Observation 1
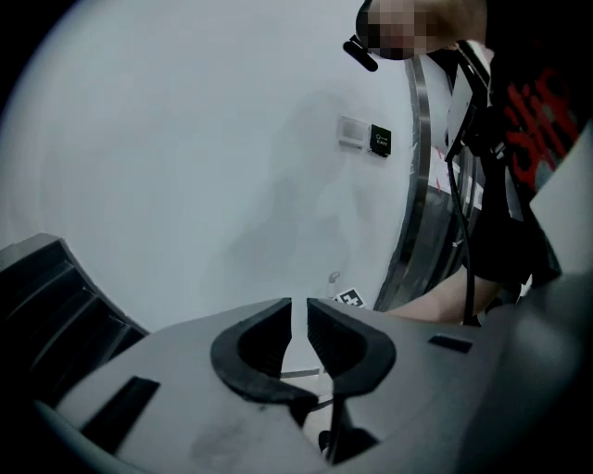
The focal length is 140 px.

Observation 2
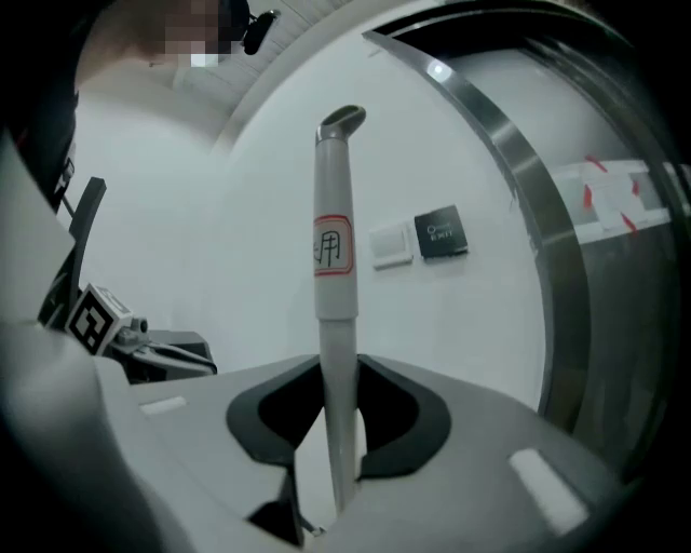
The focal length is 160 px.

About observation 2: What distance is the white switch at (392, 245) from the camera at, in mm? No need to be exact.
About 328 mm.

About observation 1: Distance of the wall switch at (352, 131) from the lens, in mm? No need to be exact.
About 339 mm.

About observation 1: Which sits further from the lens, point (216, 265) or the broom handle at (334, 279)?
The broom handle at (334, 279).

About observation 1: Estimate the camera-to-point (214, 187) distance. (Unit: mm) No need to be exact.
About 329 mm.

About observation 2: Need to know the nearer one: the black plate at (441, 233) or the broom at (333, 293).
The broom.

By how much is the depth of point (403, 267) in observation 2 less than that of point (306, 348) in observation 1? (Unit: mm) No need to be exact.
268 mm.

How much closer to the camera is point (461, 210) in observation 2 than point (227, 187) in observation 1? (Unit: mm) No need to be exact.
82 mm.

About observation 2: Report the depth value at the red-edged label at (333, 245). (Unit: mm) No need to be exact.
About 83 mm.

